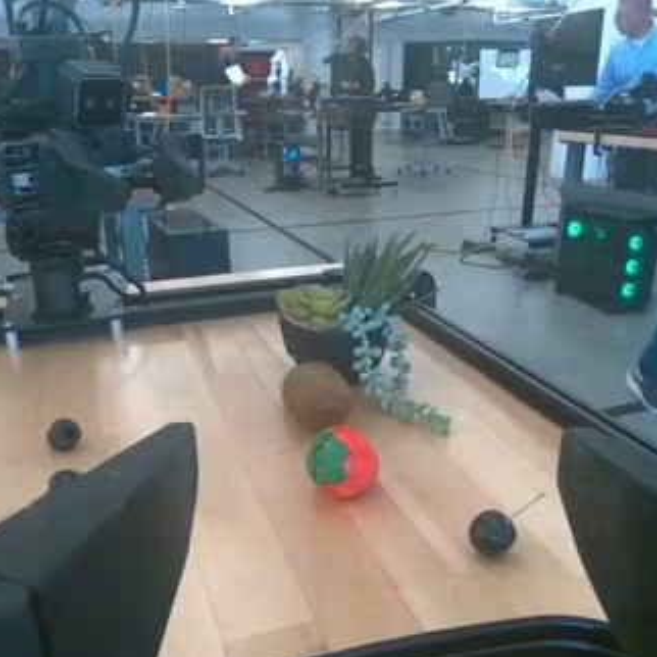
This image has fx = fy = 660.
the brown fruit distance (gripper tips): 381 millimetres
